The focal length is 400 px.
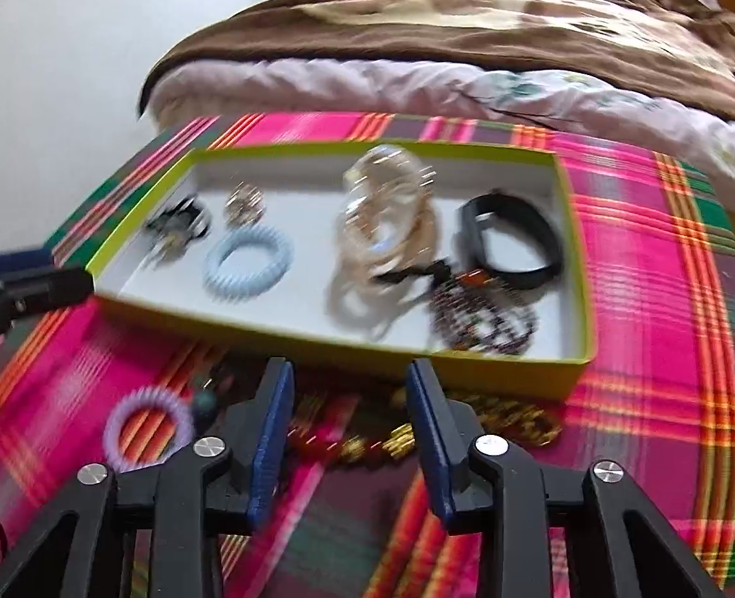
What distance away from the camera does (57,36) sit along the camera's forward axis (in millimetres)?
806

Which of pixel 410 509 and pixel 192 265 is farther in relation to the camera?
pixel 192 265

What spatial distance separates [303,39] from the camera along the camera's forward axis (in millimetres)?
692

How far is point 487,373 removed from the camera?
148 millimetres

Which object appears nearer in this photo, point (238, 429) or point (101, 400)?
point (238, 429)

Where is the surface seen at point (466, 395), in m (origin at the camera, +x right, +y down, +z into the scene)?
(0.043, 0.042, 0.165)

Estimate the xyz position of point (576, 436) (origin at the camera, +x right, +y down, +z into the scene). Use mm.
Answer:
(90, 60, 147)

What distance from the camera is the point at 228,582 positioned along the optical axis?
12.4 cm

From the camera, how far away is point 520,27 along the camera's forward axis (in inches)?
26.58

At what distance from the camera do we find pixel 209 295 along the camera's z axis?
0.22 metres

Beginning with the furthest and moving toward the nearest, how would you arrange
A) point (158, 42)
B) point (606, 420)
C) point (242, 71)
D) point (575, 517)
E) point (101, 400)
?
point (158, 42) > point (242, 71) > point (101, 400) > point (606, 420) > point (575, 517)

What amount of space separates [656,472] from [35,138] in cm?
156.5

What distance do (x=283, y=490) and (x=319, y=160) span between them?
0.704 feet

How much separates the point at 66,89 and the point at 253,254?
1.37m

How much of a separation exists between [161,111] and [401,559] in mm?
936

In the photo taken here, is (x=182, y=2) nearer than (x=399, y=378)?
No

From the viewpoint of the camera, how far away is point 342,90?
592 millimetres

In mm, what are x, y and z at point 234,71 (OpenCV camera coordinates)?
(-251, -431, 639)

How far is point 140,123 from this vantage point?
4.237 feet

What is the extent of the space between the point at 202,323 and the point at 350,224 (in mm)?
87

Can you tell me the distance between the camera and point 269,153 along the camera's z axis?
0.28 meters

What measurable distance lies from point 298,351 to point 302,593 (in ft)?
0.34

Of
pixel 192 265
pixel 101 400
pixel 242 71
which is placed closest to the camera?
pixel 101 400
